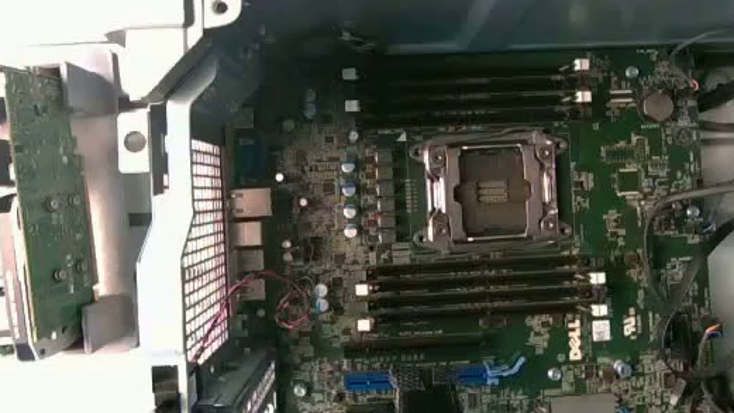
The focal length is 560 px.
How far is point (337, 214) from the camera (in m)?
0.359
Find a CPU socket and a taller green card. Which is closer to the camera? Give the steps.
CPU socket: at (492, 190), depth ≈ 36.0 cm
Taller green card: at (44, 203), depth ≈ 30.9 cm
Depths: 30.9 < 36.0
Closer: taller green card
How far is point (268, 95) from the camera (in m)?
0.361
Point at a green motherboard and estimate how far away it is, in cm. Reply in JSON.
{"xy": [626, 182], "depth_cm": 36.5}
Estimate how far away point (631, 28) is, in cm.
32.9
